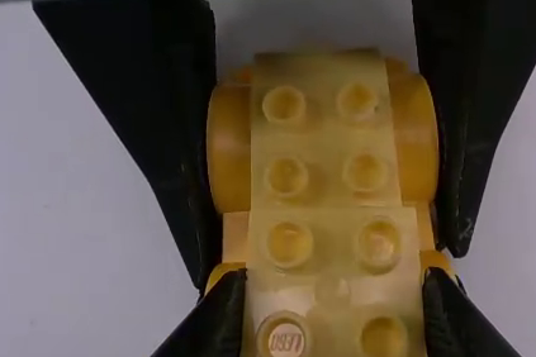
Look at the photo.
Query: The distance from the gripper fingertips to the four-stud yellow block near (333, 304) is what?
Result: 0.9 centimetres.
